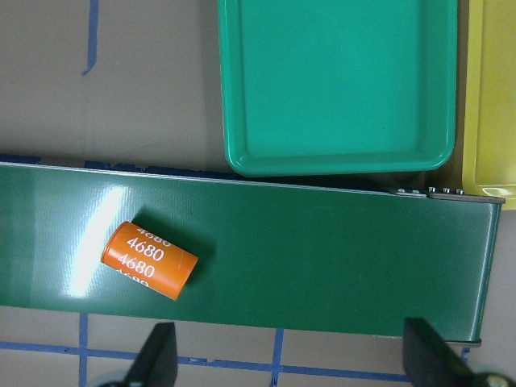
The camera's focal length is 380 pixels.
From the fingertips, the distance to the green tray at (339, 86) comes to 33 cm.
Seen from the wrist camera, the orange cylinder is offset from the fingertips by 13 cm left.
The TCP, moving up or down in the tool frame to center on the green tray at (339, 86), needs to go 15 cm up.
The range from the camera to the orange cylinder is 36 cm.
